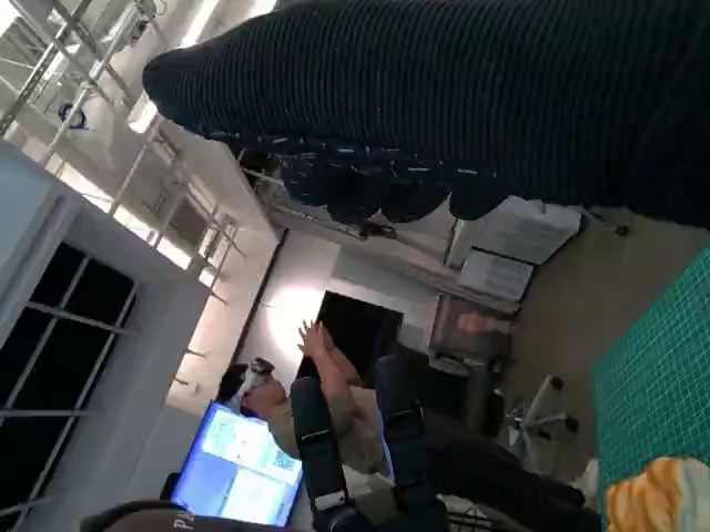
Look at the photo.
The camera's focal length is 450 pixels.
quick q: the point at <648, 224> under 4 m from the cam? Write 1 for yes and 0 for no.
1

